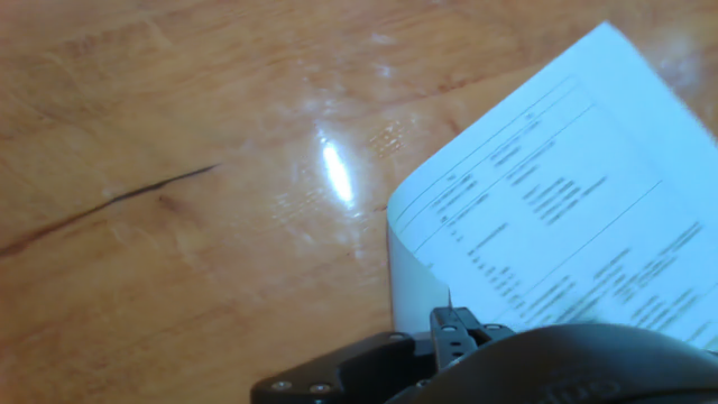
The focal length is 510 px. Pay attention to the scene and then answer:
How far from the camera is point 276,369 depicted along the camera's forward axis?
0.301m

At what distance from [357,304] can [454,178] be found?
9.5cm

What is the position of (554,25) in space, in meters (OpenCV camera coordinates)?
(0.121, -0.114, 0.326)

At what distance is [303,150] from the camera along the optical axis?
314mm

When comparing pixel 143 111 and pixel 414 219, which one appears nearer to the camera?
pixel 414 219

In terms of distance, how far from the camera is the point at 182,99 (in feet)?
1.038

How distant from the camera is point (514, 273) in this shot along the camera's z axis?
288mm

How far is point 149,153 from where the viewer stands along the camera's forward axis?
1.026 feet

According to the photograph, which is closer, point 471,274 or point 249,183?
point 471,274

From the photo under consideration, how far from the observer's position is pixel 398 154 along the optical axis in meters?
0.315

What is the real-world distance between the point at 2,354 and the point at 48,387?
0.035m

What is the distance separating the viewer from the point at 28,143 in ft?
1.024

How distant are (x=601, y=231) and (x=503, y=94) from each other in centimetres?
10.3

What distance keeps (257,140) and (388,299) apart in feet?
0.414

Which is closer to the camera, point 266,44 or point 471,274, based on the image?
point 471,274

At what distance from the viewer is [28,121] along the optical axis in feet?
1.028

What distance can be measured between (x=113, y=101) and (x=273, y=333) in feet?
0.569

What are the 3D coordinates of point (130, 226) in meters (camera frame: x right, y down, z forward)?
(-0.142, 0.013, 0.308)

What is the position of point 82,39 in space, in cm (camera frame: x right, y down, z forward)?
(-17.8, -10.3, 31.9)

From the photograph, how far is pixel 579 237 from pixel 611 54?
12.1 centimetres

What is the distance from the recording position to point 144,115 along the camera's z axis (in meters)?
0.315
